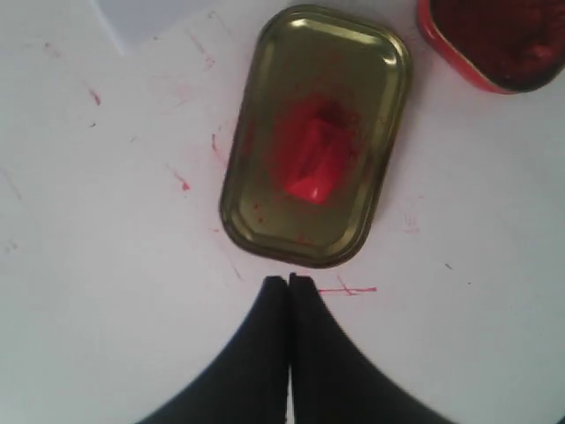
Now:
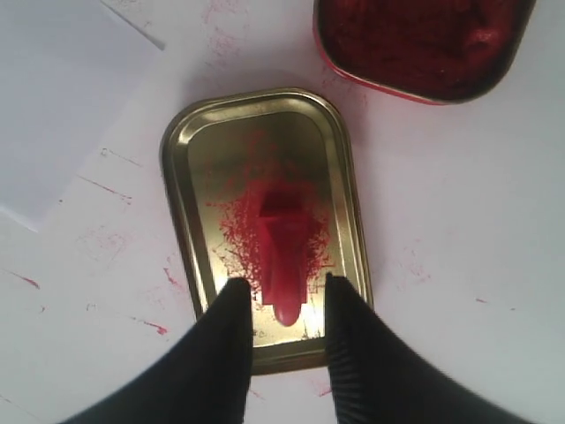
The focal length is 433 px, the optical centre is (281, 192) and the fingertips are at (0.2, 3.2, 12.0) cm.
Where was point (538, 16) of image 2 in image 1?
out of view
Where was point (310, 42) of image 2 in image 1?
[410, 1]
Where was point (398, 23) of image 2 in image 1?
[486, 15]
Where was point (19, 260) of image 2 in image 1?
[94, 73]
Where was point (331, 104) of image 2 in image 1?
[407, 56]
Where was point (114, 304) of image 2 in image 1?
[156, 147]
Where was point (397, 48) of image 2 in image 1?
[478, 33]
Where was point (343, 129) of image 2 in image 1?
[407, 81]
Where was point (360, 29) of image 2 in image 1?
[456, 10]
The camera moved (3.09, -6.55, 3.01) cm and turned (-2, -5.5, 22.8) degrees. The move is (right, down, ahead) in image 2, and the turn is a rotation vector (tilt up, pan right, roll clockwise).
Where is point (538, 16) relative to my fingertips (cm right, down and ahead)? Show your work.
Match in image 1: out of view, so can't triangulate
Depth ≈ 19.1 cm
Right of the camera ≈ 11.2 cm
Down from the camera ≈ -7.7 cm
From the fingertips = (right, down, depth) - fingertips = (11.2, -7.7, 19.1) - (0.2, 3.2, 12.0) = (11.0, -10.9, 7.1) cm
Between the fingers? no
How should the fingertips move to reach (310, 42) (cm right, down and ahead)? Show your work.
Match in image 1: (410, 1)
Lens distortion: small
Without the rotation = (410, 1) rotated by (2, 5.5, -22.8) degrees = (366, -67)
Shift in y = -67 - 42 = -109 px
Pixels from centre = -67 - 192 = -259 px
Depth = (focal length × move down - pixels from centre × move ahead) / shift = (433 × (-6.55) - (-259) × 3.01) / (-109) = (-2836.15 - (-779.59)) / (-109) = -2056.56 / (-109) = 18.9 cm
Right of the camera = (x - centre x) × depth / focal length = (310 - 281) × 18.9 / 433 = 1.3 cm
Down from the camera = (y - centre y) × depth / focal length = (42 - 192) × 18.9 / 433 = -6.5 cm
From the fingertips = (right, down, depth) - fingertips = (1.3, -6.5, 18.9) - (0.2, 3.2, 12.0) = (1.1, -9.7, 6.9) cm
Between the fingers? no
